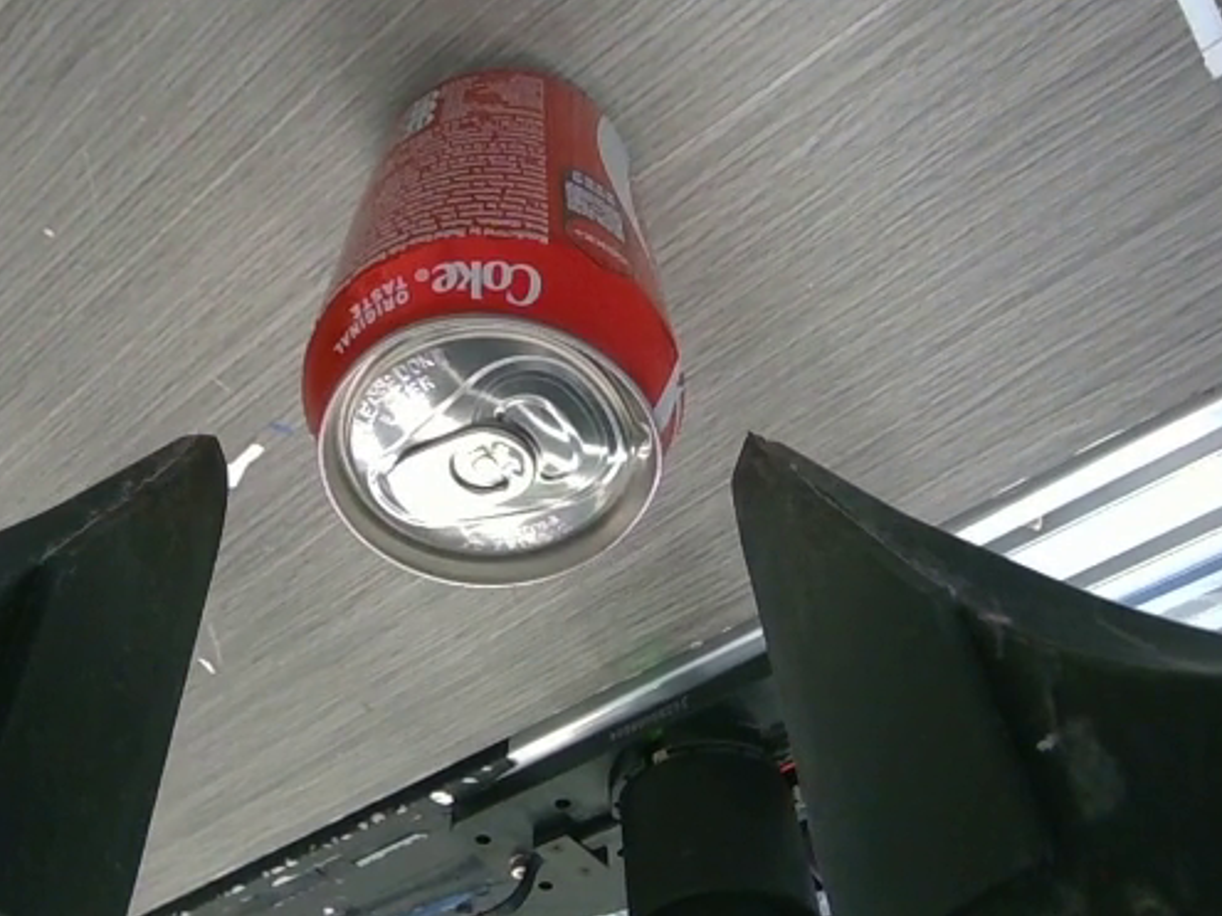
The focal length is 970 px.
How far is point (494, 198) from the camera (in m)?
0.162
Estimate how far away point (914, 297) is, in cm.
26.2
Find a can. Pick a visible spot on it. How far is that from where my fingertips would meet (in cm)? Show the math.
Where the fingertips would meet: at (476, 456), depth ≈ 14.9 cm
Can: at (492, 329), depth ≈ 14.4 cm
Ahead = object depth − fingertip depth = 14.4 − 14.9 = -0.5 cm
Right of the fingertips ≈ 0.3 cm
Down from the fingertips ≈ -1.9 cm
Straight-line distance = √(ahead² + right² + down²) = √((-0.5)² + 0.3² + (-1.9)²) = 2.0 cm
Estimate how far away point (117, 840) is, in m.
0.109
